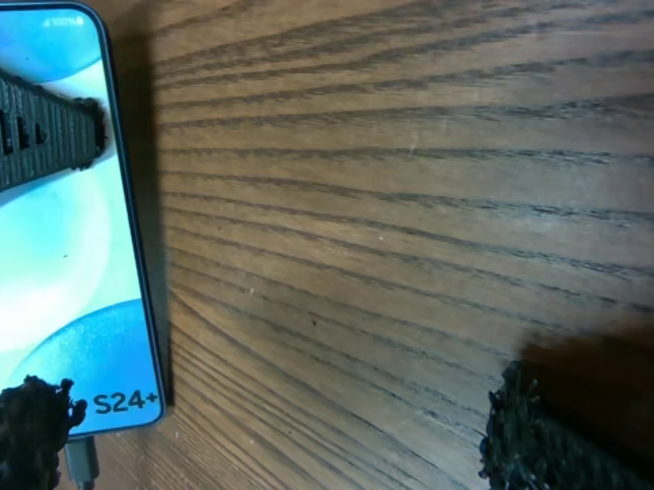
distance camera to the point at 643,106 ... 8 centimeters
the point at 564,120 camera range ... 9 centimeters
range to the point at 429,135 ... 10 centimeters
